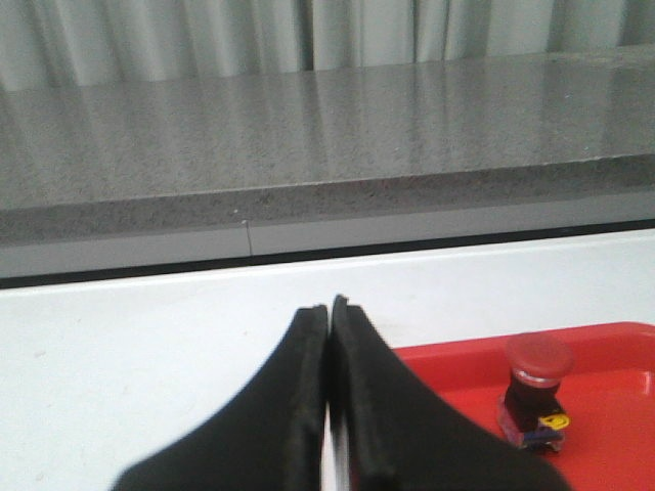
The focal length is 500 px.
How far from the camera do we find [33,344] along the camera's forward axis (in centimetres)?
47.2

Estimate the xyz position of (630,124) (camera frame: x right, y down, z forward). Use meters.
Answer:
(0.370, -0.121, 0.620)

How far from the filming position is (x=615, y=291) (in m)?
0.482

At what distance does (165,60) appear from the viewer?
1.008m

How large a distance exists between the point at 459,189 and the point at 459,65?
56.2 centimetres

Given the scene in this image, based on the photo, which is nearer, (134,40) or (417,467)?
(417,467)

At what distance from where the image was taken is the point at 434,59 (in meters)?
1.063

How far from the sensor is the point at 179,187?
1.764 ft

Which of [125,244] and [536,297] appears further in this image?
[125,244]

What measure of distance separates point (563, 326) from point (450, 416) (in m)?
0.424

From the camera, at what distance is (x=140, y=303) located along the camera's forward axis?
1.698 feet

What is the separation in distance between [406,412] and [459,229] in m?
0.526

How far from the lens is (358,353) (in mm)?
93

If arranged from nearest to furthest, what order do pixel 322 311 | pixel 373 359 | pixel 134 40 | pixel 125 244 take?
pixel 373 359
pixel 322 311
pixel 125 244
pixel 134 40

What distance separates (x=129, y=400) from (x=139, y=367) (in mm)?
36

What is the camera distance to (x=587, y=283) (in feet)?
1.628

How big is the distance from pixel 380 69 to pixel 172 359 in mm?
779

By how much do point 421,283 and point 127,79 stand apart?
0.823 m

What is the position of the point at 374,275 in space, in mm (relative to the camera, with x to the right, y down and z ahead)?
(49, 57, 538)

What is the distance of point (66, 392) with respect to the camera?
416mm

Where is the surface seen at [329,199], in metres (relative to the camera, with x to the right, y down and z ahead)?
(0.001, -0.024, 0.537)

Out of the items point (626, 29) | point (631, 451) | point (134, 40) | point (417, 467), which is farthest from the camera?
point (626, 29)

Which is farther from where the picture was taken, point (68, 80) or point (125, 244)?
point (68, 80)
